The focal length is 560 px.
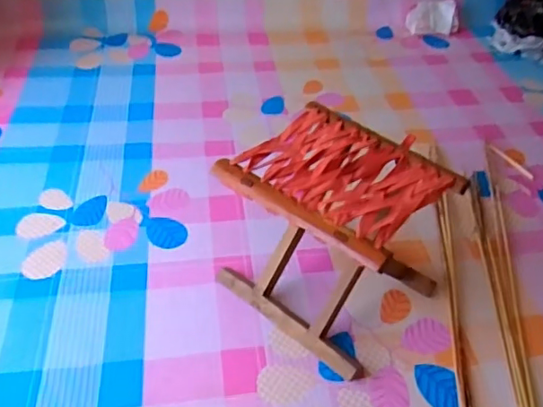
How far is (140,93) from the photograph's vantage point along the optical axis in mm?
1318

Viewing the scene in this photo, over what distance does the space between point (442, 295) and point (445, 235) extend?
13.9 cm

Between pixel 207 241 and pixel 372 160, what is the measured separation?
363 mm

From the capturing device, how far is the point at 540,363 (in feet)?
2.667

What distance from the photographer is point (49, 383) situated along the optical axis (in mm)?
791

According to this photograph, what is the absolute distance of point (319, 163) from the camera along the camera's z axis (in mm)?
781

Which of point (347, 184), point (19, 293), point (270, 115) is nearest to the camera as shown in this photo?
point (347, 184)

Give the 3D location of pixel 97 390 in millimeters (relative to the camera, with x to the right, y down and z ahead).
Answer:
(-244, 263, 789)

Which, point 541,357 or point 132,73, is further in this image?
point 132,73

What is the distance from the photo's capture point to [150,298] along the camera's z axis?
90.3 centimetres

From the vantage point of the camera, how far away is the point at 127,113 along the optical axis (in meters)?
1.265

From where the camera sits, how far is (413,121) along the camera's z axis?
127.8 centimetres

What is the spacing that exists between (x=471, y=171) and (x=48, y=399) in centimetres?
87.9

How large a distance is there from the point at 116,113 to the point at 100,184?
0.792 ft

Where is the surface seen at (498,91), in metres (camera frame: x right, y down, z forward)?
(0.581, -0.286, 1.406)

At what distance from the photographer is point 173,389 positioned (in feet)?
2.611

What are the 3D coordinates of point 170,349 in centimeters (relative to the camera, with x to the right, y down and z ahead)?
(-15.2, 21.9, 84.2)

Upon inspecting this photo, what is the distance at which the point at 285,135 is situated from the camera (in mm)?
831

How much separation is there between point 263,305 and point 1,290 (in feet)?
1.392

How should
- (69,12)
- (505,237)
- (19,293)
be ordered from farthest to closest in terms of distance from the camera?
(69,12) > (505,237) > (19,293)

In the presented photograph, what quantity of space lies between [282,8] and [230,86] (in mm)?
367

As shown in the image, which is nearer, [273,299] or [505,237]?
[273,299]
